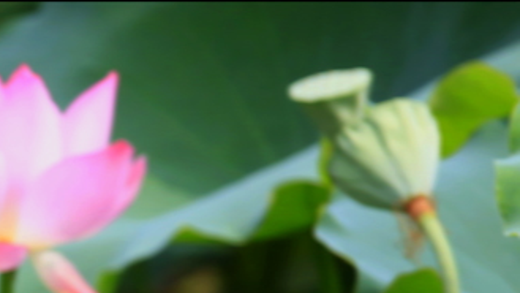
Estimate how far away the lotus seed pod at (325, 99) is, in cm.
916.6
